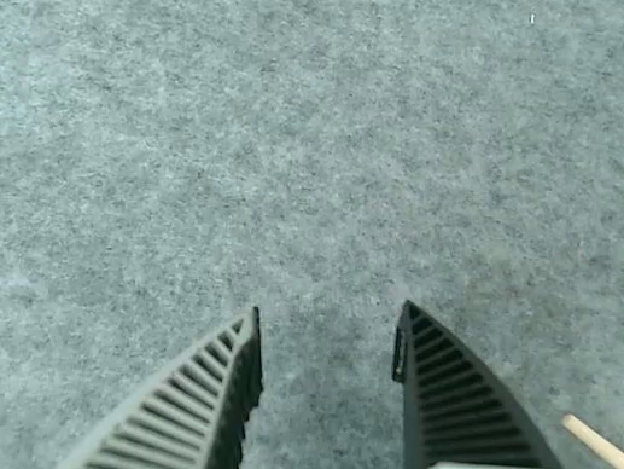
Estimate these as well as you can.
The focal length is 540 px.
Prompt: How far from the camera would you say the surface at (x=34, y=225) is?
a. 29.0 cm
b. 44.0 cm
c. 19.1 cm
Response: c

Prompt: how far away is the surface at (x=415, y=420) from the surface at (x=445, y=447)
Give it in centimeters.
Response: 0.9 cm

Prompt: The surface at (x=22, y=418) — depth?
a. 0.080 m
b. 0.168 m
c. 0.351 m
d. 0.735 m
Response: b

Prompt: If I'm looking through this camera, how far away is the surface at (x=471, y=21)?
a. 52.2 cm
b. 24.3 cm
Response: b

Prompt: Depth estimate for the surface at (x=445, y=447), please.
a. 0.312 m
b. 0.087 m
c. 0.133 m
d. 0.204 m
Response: b

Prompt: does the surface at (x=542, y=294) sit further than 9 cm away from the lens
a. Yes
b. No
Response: a

